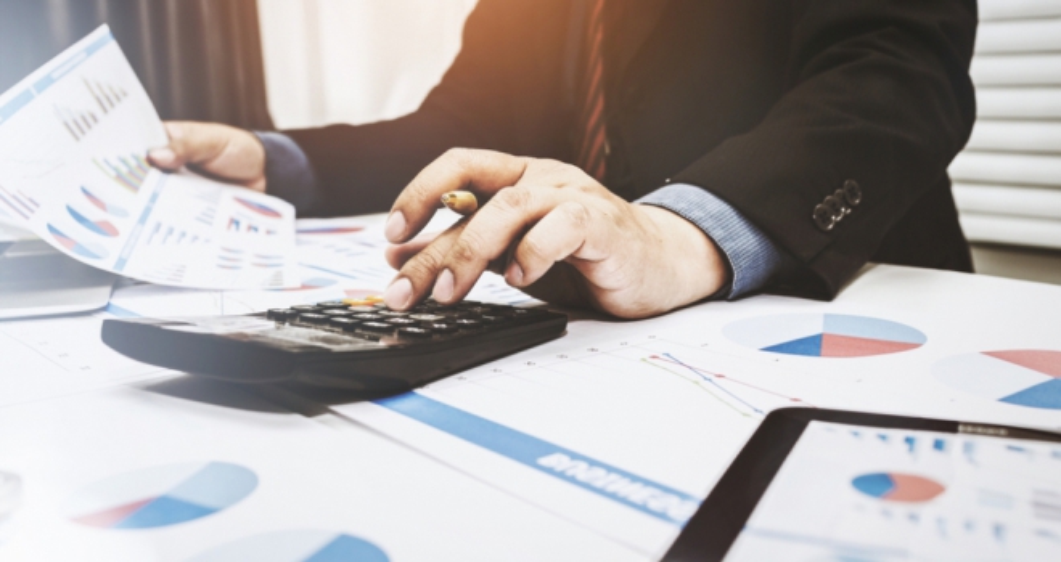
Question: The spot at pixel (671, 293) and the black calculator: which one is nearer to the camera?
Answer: black calculator

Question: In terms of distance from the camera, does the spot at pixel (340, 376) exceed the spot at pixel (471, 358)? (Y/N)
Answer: N

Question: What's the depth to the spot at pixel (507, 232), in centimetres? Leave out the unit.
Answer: 43

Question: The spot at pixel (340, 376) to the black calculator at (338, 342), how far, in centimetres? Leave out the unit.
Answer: 2

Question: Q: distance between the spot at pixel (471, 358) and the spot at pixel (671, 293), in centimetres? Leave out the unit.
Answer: 15

